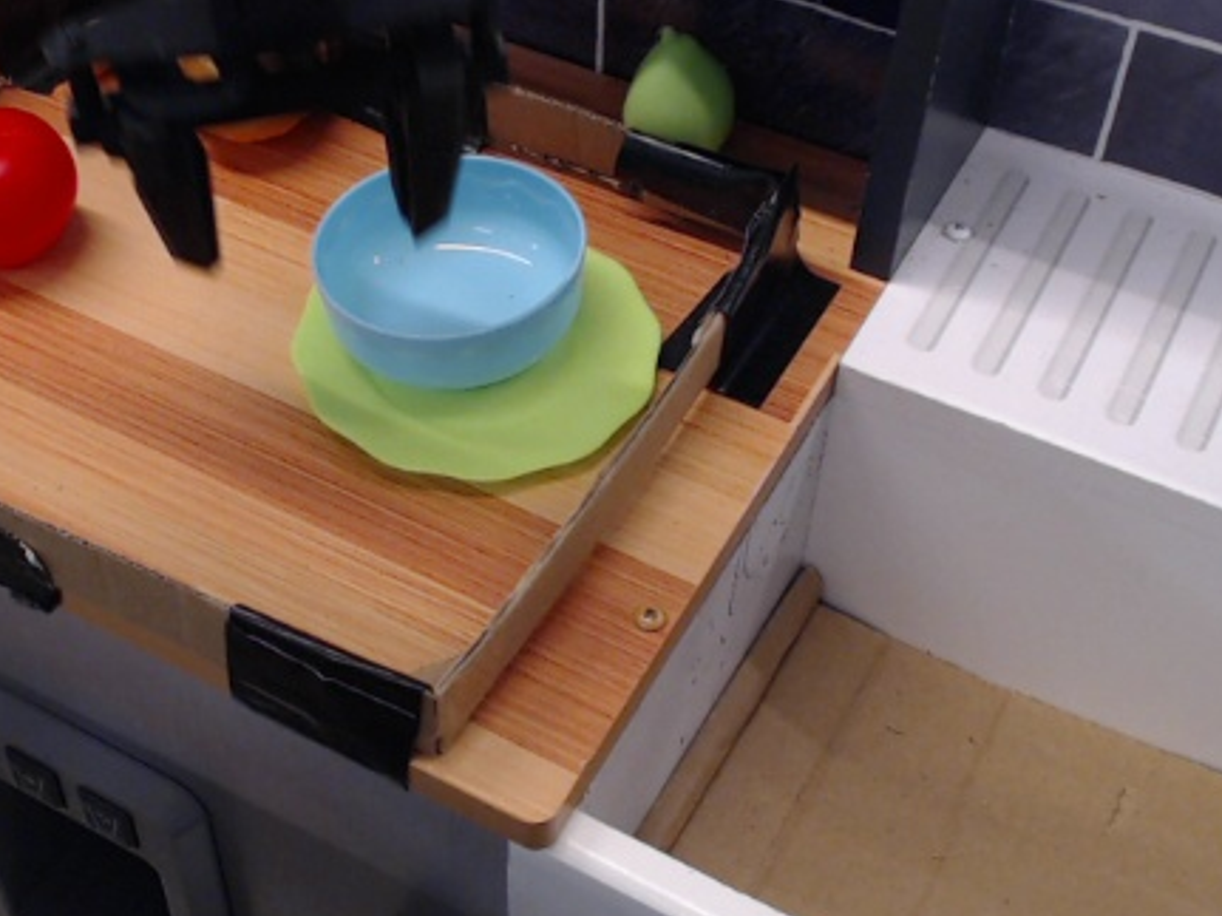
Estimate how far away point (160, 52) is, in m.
0.38
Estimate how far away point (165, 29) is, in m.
0.38
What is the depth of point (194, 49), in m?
0.38
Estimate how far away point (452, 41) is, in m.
0.40
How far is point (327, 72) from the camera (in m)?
0.40
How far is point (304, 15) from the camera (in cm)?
37.4
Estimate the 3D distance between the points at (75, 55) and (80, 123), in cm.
2.0
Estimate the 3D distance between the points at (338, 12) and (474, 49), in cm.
3.9
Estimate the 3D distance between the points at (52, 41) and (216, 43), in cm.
3.6
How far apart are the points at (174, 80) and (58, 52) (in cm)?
3.0
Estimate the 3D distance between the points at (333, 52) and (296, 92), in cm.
1.4
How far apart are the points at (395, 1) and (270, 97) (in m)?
0.04
